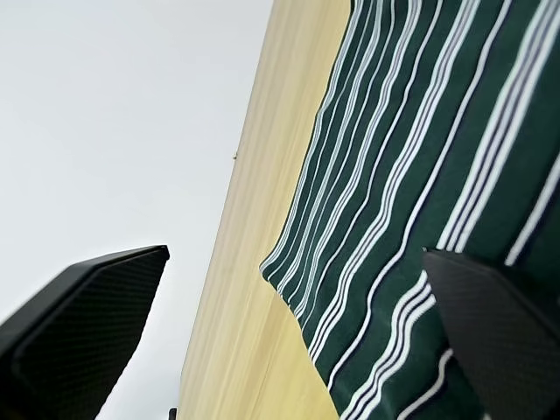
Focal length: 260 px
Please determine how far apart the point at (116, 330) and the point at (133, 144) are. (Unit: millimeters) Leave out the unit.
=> 653
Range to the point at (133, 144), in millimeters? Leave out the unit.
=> 604
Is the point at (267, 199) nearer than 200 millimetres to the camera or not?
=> no
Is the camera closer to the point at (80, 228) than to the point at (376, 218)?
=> no
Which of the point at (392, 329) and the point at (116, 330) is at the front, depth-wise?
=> point at (116, 330)
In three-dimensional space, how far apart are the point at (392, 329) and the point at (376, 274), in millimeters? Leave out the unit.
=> 25
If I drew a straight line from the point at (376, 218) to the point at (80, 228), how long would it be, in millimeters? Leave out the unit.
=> 720
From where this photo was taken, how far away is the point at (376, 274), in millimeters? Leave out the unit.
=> 125
